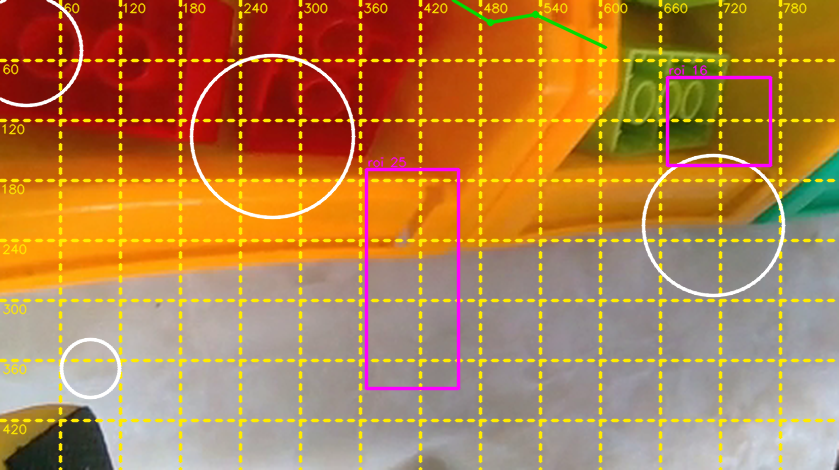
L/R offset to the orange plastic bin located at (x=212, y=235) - 5.3 cm to the left.
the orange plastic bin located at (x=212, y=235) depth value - 15.3 cm.
